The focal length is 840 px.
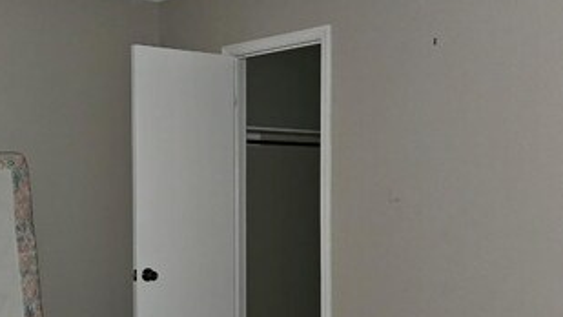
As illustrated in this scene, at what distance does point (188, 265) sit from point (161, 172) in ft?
1.61

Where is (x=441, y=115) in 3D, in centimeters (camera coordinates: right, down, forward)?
(63, -17, 349)

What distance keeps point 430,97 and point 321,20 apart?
0.70 metres

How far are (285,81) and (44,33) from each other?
6.14 ft

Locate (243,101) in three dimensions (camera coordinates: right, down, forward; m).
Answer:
(-0.20, -0.30, 4.47)

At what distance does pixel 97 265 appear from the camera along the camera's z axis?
14.6ft

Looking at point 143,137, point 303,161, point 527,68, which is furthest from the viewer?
point 303,161

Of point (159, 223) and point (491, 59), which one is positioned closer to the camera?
point (491, 59)

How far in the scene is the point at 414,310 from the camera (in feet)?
11.6

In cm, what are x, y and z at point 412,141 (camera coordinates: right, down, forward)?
(53, -7, 358)

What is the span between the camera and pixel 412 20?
3604mm

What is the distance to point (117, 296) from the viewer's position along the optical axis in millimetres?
4540

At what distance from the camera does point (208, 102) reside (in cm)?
426

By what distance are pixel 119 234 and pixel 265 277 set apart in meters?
1.24

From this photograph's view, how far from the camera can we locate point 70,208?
4.32 metres

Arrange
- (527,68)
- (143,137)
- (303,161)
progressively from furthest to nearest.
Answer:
(303,161) → (143,137) → (527,68)

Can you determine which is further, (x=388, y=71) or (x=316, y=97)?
(x=316, y=97)

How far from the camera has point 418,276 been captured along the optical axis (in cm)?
354

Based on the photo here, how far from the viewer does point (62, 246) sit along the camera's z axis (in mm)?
4276

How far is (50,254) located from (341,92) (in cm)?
169

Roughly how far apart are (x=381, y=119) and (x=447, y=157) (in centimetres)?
36

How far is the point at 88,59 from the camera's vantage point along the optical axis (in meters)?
4.44

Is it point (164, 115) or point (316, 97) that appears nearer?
point (164, 115)
